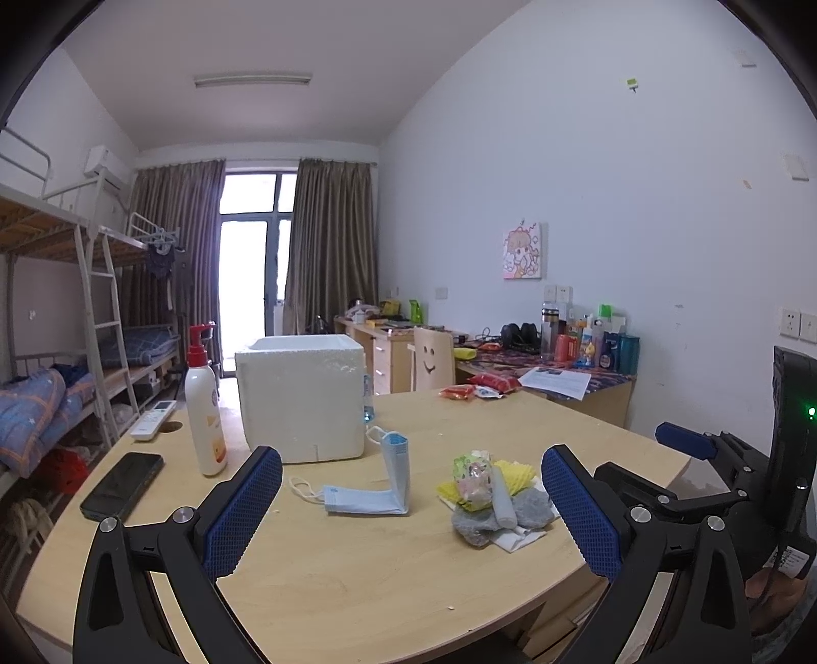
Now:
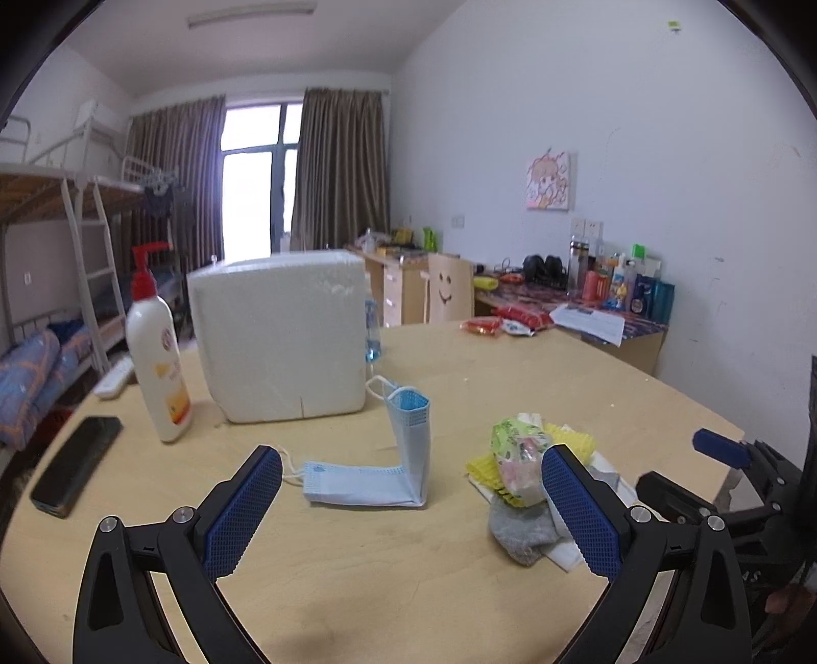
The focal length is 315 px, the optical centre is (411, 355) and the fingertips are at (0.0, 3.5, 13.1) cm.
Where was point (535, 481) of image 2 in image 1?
[479, 490]
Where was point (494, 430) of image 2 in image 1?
[454, 462]
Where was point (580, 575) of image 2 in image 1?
[519, 555]
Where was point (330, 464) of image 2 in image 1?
[341, 488]
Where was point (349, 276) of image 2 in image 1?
[352, 359]
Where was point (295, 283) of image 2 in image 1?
[313, 363]
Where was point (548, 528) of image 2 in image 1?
[492, 522]
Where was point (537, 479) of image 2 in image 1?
[482, 488]
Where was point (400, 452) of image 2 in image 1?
[390, 479]
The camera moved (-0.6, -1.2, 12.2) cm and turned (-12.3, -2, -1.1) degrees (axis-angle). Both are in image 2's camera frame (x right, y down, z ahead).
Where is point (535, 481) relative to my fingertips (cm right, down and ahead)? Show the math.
In image 1: (479, 490)
Lens distortion: noticeable, but triangulation still works here
Corrected for the turn = (479, 490) rotated by (12.3, 2, 1.1) degrees = (484, 418)
Parallax in y = 418 - 481 = -63 px
Pixels from centre = 418 - 355 = 63 px
Depth = (focal length * move down - pixels from centre * move ahead) / parallax = (315 * (-1.2) - 63 * 12.2) / (-63) = (-378 - 768.6) / (-63) = -1146.6 / (-63) = 18.2 cm
Right of the camera ~ 8.1 cm
Down from the camera ~ 8.3 cm
From the fingertips = (right, down, depth) - fingertips = (8.1, 8.3, 18.2) - (0.0, 3.5, 13.1) = (8.1, 4.8, 5.1) cm
Would the fingertips close on that exact spot? no
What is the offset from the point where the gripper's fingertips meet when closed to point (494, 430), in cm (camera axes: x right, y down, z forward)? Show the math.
In image 1: (454, 462)
Lens distortion: too large to triangulate
Depth by eye ~ 23.8 cm
Right of the camera ~ 6.6 cm
Down from the camera ~ 5.9 cm
From the fingertips = (right, down, depth) - fingertips = (6.6, 5.9, 23.8) - (0.0, 3.5, 13.1) = (6.6, 2.4, 10.7) cm
Would the fingertips close on that exact spot? no
